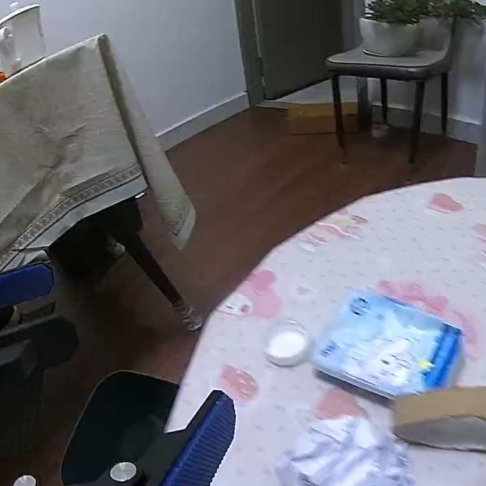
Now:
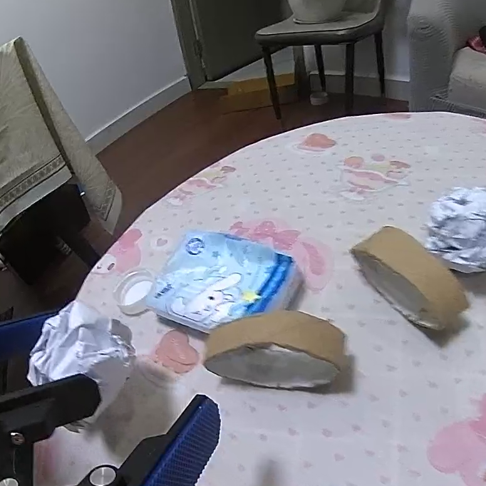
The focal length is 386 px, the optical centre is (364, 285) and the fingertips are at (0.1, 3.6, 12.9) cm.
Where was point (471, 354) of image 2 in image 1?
out of view
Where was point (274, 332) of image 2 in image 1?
[474, 406]
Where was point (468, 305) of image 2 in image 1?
out of view
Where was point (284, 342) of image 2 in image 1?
[482, 414]
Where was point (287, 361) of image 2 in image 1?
[465, 427]
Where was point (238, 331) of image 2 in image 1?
[437, 402]
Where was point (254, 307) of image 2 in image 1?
[432, 376]
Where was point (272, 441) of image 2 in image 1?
out of view
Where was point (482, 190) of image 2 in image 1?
out of view
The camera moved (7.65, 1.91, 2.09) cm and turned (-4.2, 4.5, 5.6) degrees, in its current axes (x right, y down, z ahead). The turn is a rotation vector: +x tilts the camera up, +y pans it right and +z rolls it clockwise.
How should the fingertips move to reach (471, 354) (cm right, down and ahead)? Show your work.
Match in image 1: out of view, so can't triangulate
Estimated depth ≈ 17.5 cm
Right of the camera ≈ 5.0 cm
Down from the camera ≈ 3.3 cm
Offset = (right, down, depth) - fingertips = (5.0, 3.3, 17.5) - (0.1, 3.6, 12.9) = (4.9, -0.3, 4.6) cm
Would the fingertips close on that exact spot? no
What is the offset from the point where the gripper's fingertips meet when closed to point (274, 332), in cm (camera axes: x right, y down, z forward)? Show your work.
Match in image 1: (474, 406)
Lens distortion: large, but it has little effect on this depth
Without the rotation = (474, 406) rotated by (4.2, -4.5, -5.6) degrees = (450, 364)
Shift in x = 450 - 274 = 176 px
Pixels from centre = 450 - 364 = 86 px
Depth = (focal length · move right - pixels from centre · move ahead) / shift = (386 · 7.65 - 86 · 2.09) / 176 = (2952.9 - 179.74) / 176 = 2773.16 / 176 = 15.8 cm
Right of the camera ≈ -3.8 cm
Down from the camera ≈ 2.0 cm
Offset = (right, down, depth) - fingertips = (-3.8, 2.0, 15.8) - (0.1, 3.6, 12.9) = (-3.9, -1.6, 2.9) cm
Would the fingertips close on that exact spot? no
